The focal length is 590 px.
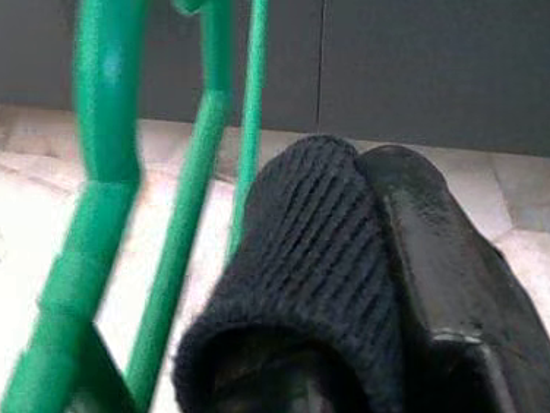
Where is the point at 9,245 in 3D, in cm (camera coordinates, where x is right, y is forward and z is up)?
(-46.3, 103.1, -6.7)

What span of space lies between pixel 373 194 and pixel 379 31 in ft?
2.376

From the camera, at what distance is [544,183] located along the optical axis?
1097mm

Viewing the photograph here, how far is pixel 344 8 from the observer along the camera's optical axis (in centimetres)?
73.9

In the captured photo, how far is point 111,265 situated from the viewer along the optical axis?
2.65 inches

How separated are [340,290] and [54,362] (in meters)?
0.032

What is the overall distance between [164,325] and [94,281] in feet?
0.053

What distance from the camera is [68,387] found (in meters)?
0.064

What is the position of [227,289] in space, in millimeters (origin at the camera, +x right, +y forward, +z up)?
(-5, 66, -9)

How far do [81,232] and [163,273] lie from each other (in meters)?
0.018

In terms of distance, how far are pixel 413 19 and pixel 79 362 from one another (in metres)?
0.739

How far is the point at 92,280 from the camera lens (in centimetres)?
6.6

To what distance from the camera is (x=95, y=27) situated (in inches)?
2.68

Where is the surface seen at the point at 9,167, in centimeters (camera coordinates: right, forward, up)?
(-52.7, 117.0, 7.8)

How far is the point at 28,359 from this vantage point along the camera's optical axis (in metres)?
0.065

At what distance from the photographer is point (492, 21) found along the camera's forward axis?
2.347 ft

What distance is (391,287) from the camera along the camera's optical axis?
0.064 m
